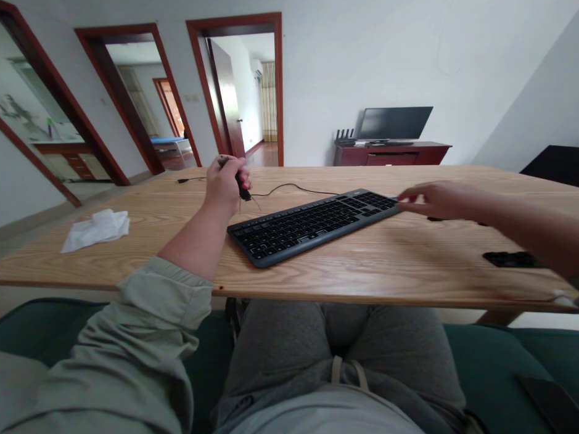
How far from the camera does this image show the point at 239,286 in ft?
0.903

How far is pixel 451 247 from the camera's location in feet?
1.208

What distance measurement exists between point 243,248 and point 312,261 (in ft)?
0.399

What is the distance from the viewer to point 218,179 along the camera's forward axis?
0.261 meters

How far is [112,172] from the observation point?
2.378m

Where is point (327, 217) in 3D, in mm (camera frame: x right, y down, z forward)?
(81, 3, 423)

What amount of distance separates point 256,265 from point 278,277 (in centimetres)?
4.4

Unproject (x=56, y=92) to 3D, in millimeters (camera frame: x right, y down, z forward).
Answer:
(-2135, -1504, 1525)

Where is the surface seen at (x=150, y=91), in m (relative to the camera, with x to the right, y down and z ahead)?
(-3.426, -4.073, 4.297)

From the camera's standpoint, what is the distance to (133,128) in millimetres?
2256

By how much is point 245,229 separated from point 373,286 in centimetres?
24.1

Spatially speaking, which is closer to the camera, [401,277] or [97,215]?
[401,277]

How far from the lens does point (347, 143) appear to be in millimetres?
2294

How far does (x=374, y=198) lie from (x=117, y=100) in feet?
10.519

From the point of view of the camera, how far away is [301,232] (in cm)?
37.5

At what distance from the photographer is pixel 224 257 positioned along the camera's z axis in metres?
0.324

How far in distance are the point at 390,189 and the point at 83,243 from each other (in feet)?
2.592

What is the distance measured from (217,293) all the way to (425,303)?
28.1 centimetres

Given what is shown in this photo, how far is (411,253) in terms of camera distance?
34.9cm
